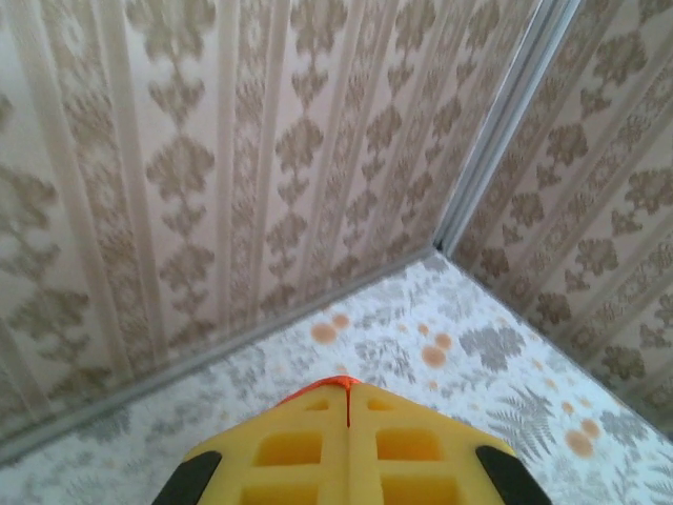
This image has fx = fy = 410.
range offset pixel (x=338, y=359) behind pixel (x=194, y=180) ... 205 mm
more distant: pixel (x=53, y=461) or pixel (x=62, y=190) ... pixel (x=53, y=461)
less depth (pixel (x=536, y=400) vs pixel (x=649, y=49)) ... pixel (x=649, y=49)
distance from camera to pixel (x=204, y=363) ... 576 mm
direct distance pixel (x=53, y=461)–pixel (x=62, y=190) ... 314 mm
